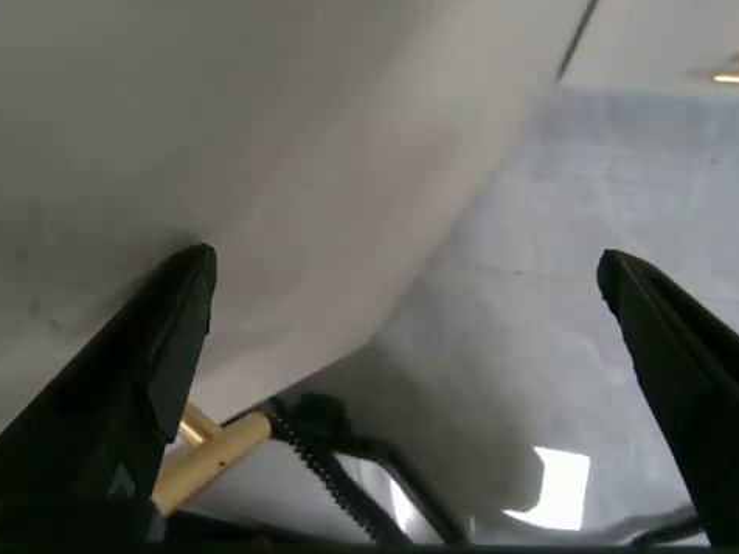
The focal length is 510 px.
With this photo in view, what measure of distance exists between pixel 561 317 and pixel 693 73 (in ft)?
1.076

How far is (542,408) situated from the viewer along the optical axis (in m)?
0.700

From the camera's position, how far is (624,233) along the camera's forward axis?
684mm

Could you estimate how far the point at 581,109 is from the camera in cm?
69.9

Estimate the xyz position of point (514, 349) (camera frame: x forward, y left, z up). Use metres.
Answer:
(0.706, -0.202, -0.102)

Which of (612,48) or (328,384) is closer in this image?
(612,48)

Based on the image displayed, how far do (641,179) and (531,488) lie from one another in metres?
0.453

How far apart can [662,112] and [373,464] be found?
0.593 m

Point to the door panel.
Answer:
(190, 123)

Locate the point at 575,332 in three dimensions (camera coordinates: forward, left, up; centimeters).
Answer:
(69.4, -28.2, -7.7)

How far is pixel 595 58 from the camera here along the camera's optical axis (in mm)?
527

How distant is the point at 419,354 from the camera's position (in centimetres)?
73.2

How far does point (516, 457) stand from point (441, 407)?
0.124m

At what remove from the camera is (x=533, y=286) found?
0.704 meters

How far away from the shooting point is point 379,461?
497 mm

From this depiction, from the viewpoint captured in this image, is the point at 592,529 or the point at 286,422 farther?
the point at 592,529

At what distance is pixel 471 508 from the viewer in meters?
0.725
